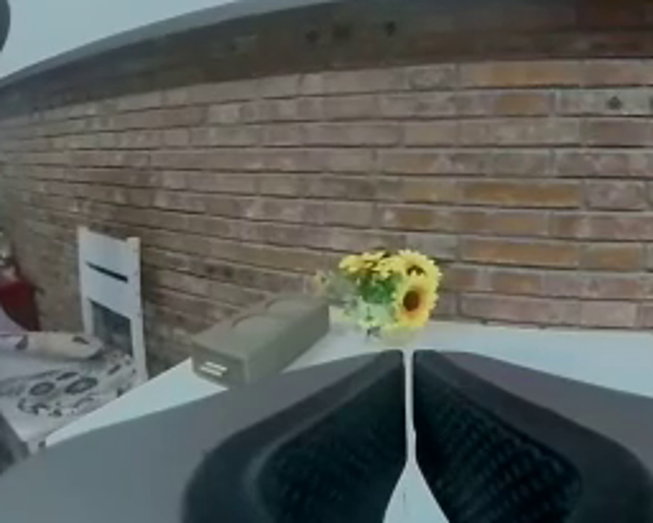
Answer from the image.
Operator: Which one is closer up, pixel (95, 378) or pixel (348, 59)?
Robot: Pixel (348, 59) is closer.
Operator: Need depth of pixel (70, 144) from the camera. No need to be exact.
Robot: 136 centimeters, roughly.
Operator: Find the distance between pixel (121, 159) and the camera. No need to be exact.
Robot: 121 centimeters.
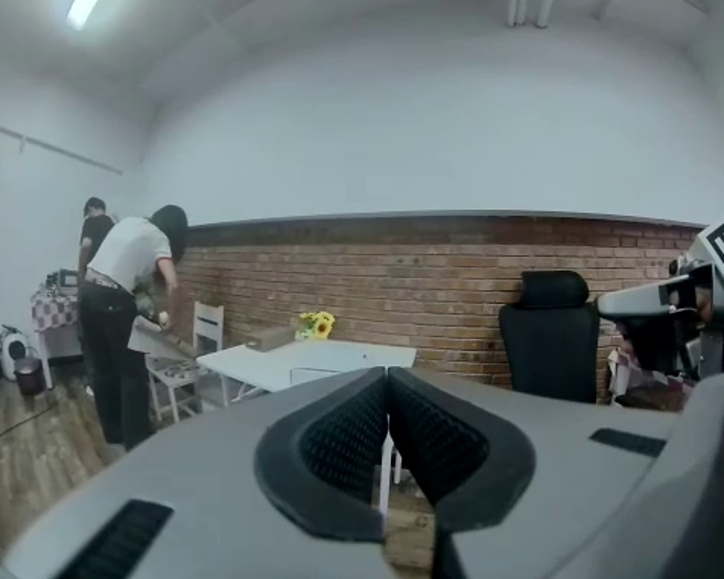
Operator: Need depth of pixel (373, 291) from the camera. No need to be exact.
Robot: 123 centimeters, roughly.
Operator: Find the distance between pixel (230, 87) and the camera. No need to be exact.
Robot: 143 centimeters.
